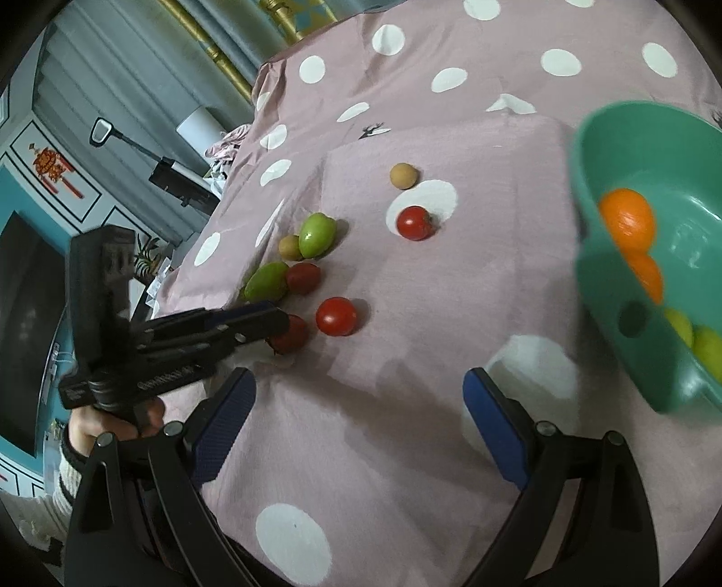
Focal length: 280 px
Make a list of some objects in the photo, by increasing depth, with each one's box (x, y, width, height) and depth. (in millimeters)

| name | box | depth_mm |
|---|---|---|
| red cherry tomato | [316, 297, 41, 39] | 189 |
| red cherry tomato | [396, 205, 38, 36] | 202 |
| red cherry tomato | [286, 262, 35, 33] | 236 |
| yellow-green fruit | [390, 163, 29, 27] | 246 |
| yellow-green fruit | [299, 212, 37, 47] | 249 |
| yellow-green fruit | [278, 235, 25, 26] | 266 |
| green potted plant | [134, 235, 28, 51] | 1818 |

